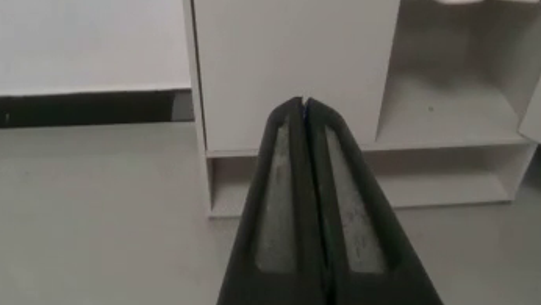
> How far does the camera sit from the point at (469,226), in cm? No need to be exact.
Approximately 76 cm
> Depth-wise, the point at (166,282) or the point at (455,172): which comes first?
The point at (166,282)
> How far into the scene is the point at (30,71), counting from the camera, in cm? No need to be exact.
Approximately 83 cm
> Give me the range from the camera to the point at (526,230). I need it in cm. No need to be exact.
Approximately 75 cm
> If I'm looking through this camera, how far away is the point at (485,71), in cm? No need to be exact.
Approximately 81 cm
